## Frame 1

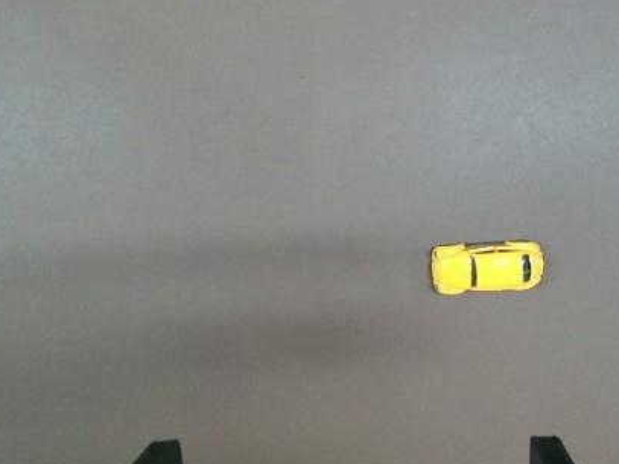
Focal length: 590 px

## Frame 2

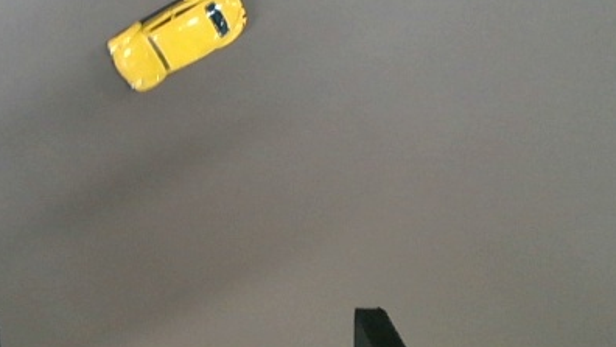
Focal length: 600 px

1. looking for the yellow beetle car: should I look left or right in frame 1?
Right.
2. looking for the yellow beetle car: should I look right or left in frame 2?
Left.
